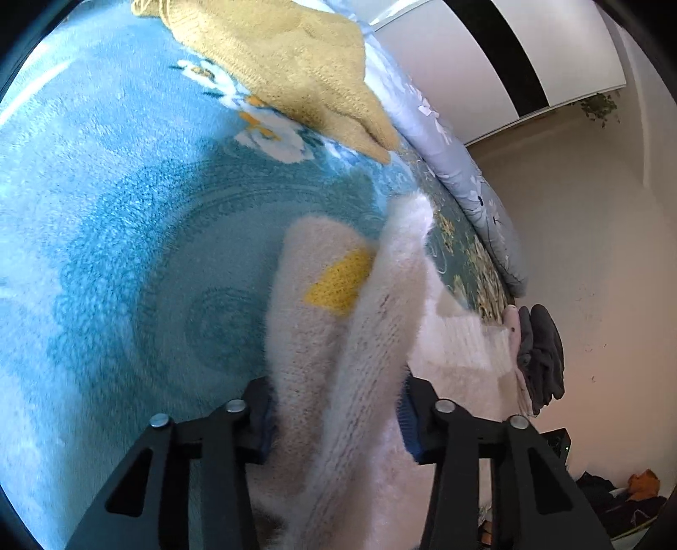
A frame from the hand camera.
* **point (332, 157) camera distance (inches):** 9
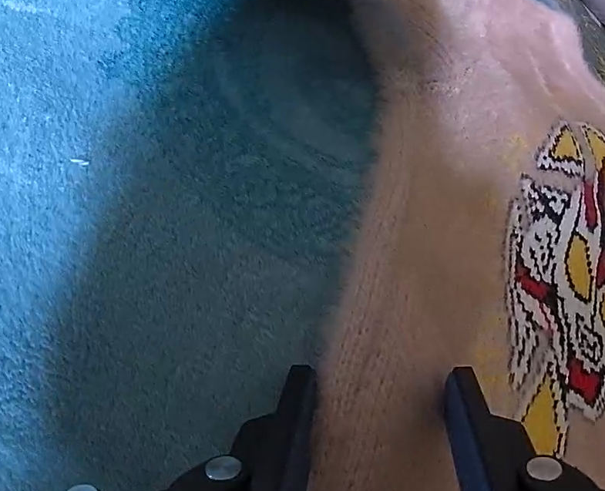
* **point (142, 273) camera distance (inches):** 5
